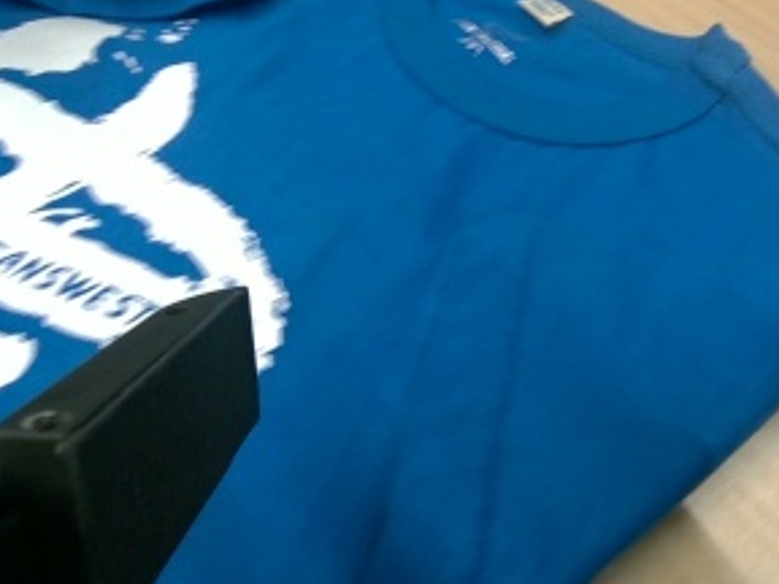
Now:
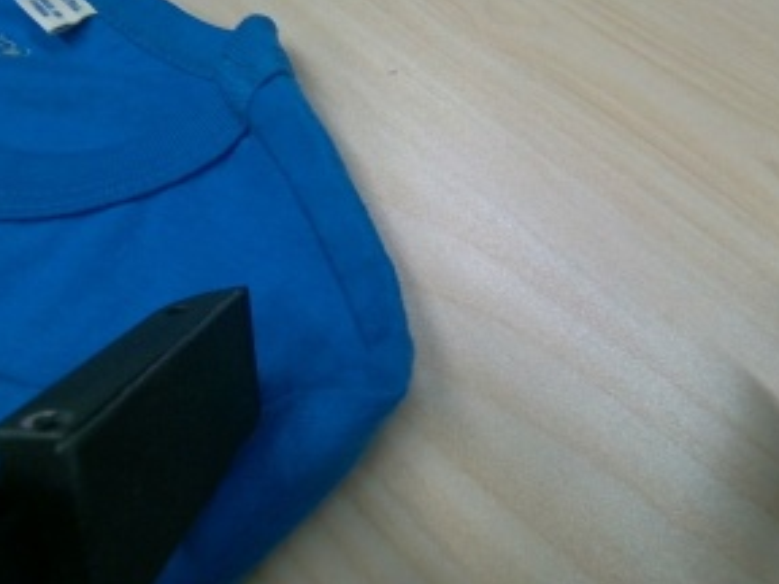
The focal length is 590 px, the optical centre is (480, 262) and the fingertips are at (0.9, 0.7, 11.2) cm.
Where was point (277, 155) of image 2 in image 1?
[751, 116]
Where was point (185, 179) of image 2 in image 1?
[675, 129]
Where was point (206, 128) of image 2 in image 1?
[679, 97]
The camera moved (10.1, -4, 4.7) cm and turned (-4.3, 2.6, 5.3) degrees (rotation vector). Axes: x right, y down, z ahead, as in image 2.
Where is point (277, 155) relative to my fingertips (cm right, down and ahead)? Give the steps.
In image 1: (751, 116)
Lens distortion: small
Without the rotation = (751, 116) rotated by (4.3, -2.6, -5.3) degrees = (708, 48)
Disparity in x = 708 - 277 = 431 px
Pixels from centre = 708 - 480 = 228 px
Depth = (focal length * move right - pixels from centre * move ahead) / disparity = (590 * 10.1 - 228 * 4.7) / 431 = (5959 - 1071.6) / 431 = 4887.4 / 431 = 11.3 cm
Right of the camera = (x - centre x) * depth / focal length = (277 - 480) * 11.3 / 590 = -3.9 cm
Down from the camera = (y - centre y) * depth / focal length = (155 - 262) * 11.3 / 590 = -2.0 cm
Offset = (right, down, depth) - fingertips = (-3.9, -2.0, 11.3) - (0.9, 0.7, 11.2) = (-4.8, -2.7, 0.1) cm
Between the fingers? no
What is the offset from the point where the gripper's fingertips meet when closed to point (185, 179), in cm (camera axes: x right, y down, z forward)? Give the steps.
In image 1: (675, 129)
Lens distortion: small
Without the rotation = (675, 129) rotated by (4.3, -2.6, -5.3) degrees = (634, 67)
Disparity in x = 634 - 185 = 449 px
Pixels from centre = 634 - 480 = 154 px
Depth = (focal length * move right - pixels from centre * move ahead) / disparity = (590 * 10.1 - 154 * 4.7) / 449 = (5959 - 723.8) / 449 = 5235.2 / 449 = 11.7 cm
Right of the camera = (x - centre x) * depth / focal length = (185 - 480) * 11.7 / 590 = -5.8 cm
Down from the camera = (y - centre y) * depth / focal length = (179 - 262) * 11.7 / 590 = -1.6 cm
Offset = (right, down, depth) - fingertips = (-5.8, -1.6, 11.7) - (0.9, 0.7, 11.2) = (-6.7, -2.3, 0.5) cm
Between the fingers? no
